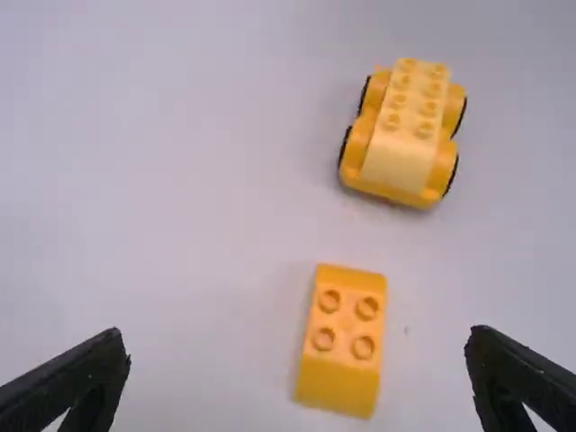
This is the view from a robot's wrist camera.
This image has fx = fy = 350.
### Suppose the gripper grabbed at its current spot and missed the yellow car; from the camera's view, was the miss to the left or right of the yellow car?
left

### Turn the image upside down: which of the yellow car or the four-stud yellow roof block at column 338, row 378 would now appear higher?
the four-stud yellow roof block

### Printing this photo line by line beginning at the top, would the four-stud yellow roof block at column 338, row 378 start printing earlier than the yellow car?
no

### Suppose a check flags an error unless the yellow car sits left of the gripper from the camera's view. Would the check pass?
no

